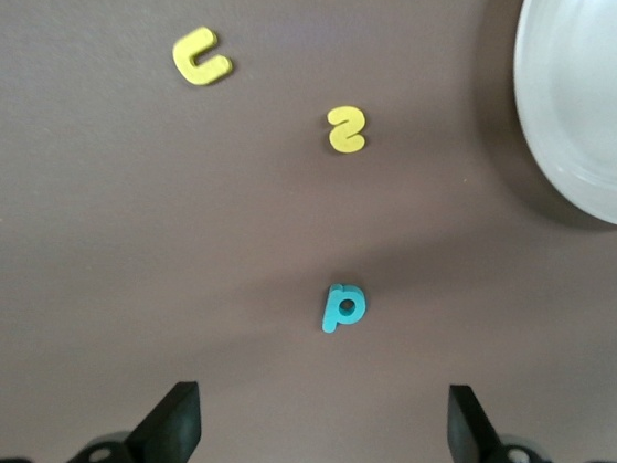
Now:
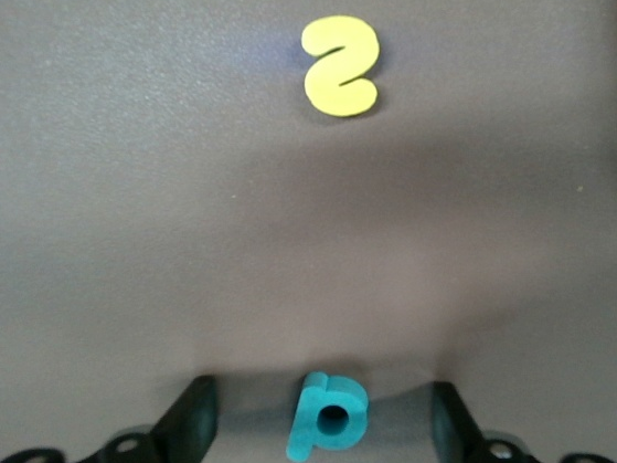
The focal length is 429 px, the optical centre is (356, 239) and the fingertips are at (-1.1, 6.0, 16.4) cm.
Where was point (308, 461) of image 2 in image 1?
[335, 331]
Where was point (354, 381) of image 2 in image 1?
[357, 287]
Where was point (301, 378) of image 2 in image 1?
[327, 288]
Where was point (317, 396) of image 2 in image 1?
[338, 295]
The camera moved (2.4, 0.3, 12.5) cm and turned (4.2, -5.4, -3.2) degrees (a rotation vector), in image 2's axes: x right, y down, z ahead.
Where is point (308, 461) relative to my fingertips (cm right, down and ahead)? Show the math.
Match in image 1: (335, 331)
Lens distortion: small
Without the rotation = (335, 331) rotated by (-4.2, 5.4, 3.2) degrees = (369, 364)
Disparity in y = 364 − 461 = -97 px
Pixels from centre = 364 − 239 = 125 px
Depth = (focal length × move down − pixels from centre × move ahead) ÷ disparity = (429 × 0.3 − 125 × 12.5) ÷ (-97) = (128.7 − 1562.5) ÷ (-97) = -1433.8 ÷ (-97) = 14.8 cm
Right of the camera = (x − centre x) × depth ÷ focal length = (308 − 356) × 14.8 ÷ 429 = -1.7 cm
Down from the camera = (y − centre y) × depth ÷ focal length = (461 − 239) × 14.8 ÷ 429 = 7.7 cm
Offset = (right, down, depth) − fingertips = (-1.7, 7.7, 14.8) − (-1.1, 6.0, 16.4) = (-0.6, 1.7, -1.6) cm
Is that point where the fingertips would close? maybe
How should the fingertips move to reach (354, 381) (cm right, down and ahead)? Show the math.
Match in image 1: (357, 287)
Lens distortion: small
Without the rotation = (357, 287) rotated by (-4.2, 5.4, 3.2) degrees = (394, 321)
Disparity in y = 321 − 381 = -60 px
Pixels from centre = 321 − 239 = 82 px
Depth = (focal length × move down − pixels from centre × move ahead) ÷ disparity = (429 × 0.3 − 82 × 12.5) ÷ (-60) = (128.7 − 1025) ÷ (-60) = -896.3 ÷ (-60) = 14.9 cm
Right of the camera = (x − centre x) × depth ÷ focal length = (354 − 356) × 14.9 ÷ 429 = -0.1 cm
Down from the camera = (y − centre y) × depth ÷ focal length = (381 − 239) × 14.9 ÷ 429 = 4.9 cm
Offset = (right, down, depth) − fingertips = (-0.1, 4.9, 14.9) − (-1.1, 6.0, 16.4) = (1.0, -1.1, -1.5) cm
Is that point where the fingertips would close? maybe
